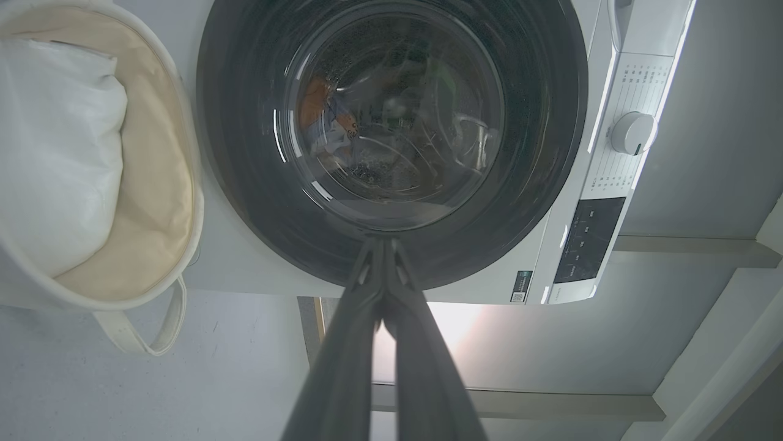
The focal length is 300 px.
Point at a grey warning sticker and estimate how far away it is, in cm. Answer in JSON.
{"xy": [523, 274], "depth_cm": 50.8}
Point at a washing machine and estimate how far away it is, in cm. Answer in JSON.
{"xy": [438, 124], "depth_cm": 43.5}
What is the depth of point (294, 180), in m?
0.456
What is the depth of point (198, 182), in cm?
44.1
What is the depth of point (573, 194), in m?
0.445
